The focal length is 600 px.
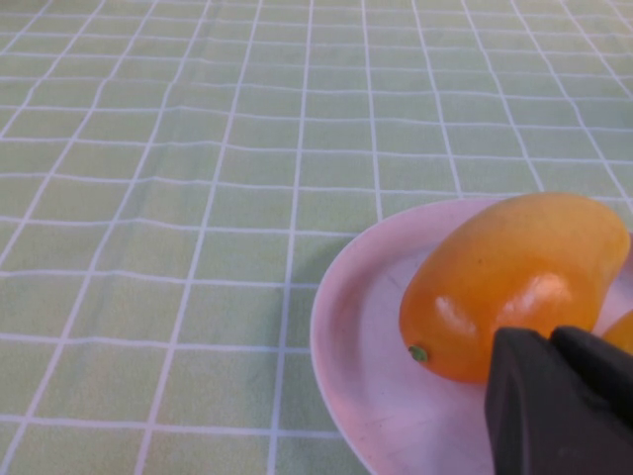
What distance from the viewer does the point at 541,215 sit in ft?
0.773

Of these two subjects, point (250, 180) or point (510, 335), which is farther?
point (250, 180)

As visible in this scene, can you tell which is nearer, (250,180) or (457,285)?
(457,285)

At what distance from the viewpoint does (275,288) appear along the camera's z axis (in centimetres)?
28.7

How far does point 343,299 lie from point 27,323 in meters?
0.142

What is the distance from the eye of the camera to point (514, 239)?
22.6cm

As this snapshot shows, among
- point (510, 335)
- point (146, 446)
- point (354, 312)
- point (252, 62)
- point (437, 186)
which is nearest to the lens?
point (510, 335)

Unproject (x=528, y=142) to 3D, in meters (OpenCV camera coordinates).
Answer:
(0.139, -0.067, 0.388)

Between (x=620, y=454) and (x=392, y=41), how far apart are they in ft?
1.564

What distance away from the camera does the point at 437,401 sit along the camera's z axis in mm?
239

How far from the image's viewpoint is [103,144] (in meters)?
0.379

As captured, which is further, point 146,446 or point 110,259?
point 110,259

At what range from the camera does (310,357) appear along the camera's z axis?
0.256 metres

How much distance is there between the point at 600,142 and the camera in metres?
0.388

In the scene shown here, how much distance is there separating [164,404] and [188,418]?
12 mm

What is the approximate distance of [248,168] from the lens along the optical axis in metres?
0.362

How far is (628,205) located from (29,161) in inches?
13.82

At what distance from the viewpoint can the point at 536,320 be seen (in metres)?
0.215

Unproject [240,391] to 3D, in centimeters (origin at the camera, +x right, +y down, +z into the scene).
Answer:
(-2.9, 5.9, 24.4)

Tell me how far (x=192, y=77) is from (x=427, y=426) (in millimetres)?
320

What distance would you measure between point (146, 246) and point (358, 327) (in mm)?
119

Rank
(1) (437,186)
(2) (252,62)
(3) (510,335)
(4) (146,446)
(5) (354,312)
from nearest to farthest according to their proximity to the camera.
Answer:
1. (3) (510,335)
2. (4) (146,446)
3. (5) (354,312)
4. (1) (437,186)
5. (2) (252,62)

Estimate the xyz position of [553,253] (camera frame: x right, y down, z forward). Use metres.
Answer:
(0.089, 0.003, 0.223)
